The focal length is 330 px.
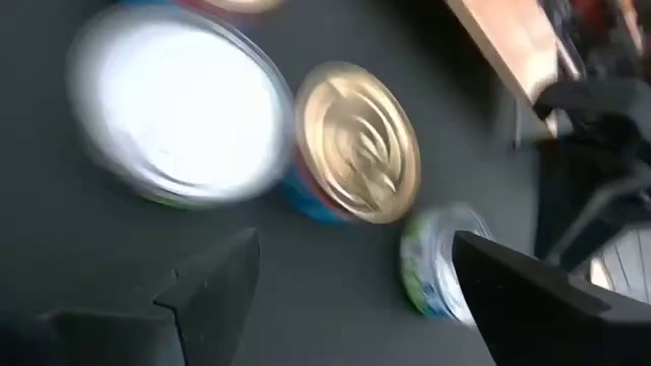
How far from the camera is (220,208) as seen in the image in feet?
0.54

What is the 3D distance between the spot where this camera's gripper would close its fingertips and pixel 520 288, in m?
0.05

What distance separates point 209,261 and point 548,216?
0.22 meters

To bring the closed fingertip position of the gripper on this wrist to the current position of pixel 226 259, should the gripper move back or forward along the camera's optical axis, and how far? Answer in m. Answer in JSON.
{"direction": "back", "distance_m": 0.030}

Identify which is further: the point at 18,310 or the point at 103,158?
the point at 103,158

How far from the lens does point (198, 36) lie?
0.463 ft

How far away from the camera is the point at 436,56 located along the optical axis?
333 mm

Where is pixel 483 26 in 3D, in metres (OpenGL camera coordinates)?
(0.144, 0.146, -0.303)

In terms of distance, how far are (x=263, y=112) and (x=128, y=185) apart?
67mm

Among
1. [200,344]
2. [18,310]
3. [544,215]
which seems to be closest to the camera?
[200,344]

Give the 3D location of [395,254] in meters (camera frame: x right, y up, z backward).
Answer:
(0.049, -0.050, -0.238)

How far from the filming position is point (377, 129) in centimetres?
18.4

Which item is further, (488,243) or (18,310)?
(18,310)

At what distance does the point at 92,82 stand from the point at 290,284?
128 mm

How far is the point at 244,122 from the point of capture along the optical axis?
147mm

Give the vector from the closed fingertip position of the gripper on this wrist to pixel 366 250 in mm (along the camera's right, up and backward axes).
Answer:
(16, -25, -113)

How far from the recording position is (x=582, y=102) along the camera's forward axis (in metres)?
0.19

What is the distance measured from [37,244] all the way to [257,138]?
0.299 ft

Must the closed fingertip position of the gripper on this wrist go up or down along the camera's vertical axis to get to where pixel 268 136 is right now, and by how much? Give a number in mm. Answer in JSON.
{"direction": "up", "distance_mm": 41}

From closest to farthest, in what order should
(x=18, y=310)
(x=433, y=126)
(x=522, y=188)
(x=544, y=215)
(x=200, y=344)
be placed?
(x=200, y=344), (x=18, y=310), (x=544, y=215), (x=433, y=126), (x=522, y=188)

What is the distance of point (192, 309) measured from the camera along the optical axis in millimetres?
63

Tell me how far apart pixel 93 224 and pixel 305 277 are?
10.6 cm

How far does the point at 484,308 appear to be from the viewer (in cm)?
8.6

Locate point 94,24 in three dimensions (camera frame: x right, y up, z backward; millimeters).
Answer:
(-104, 72, -147)

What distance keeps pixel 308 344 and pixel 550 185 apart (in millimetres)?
185

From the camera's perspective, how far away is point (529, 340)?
0.233ft
